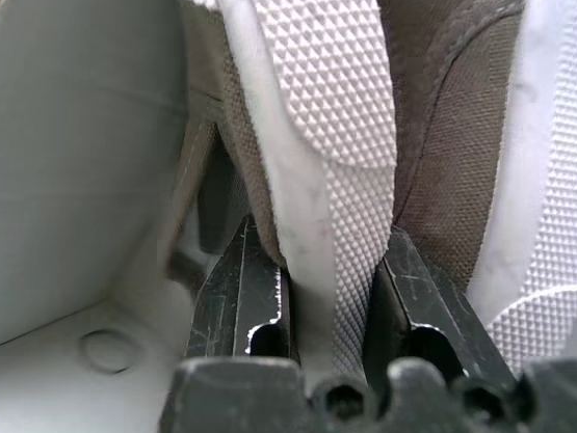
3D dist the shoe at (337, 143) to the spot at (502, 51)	0.04 meters.
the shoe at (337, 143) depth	0.06 meters.
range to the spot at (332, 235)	0.06 meters.
